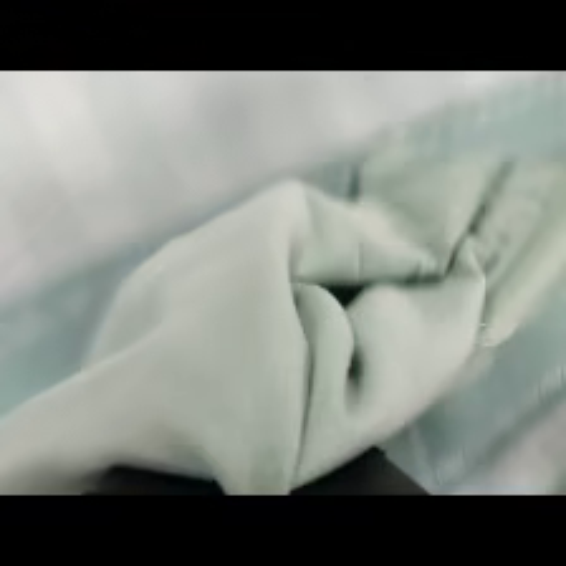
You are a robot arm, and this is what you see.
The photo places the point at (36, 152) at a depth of 16.7 in.
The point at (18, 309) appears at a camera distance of 16.0 in.
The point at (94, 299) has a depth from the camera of 16.8 in.
